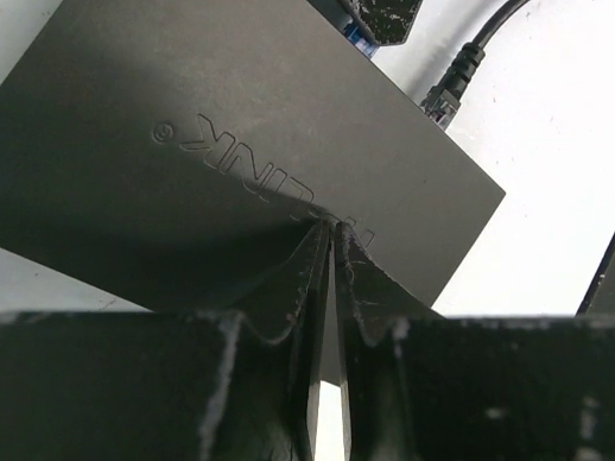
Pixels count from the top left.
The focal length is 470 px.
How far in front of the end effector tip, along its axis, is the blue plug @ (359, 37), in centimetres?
5.3

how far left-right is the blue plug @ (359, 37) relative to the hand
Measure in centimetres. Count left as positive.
-1.1

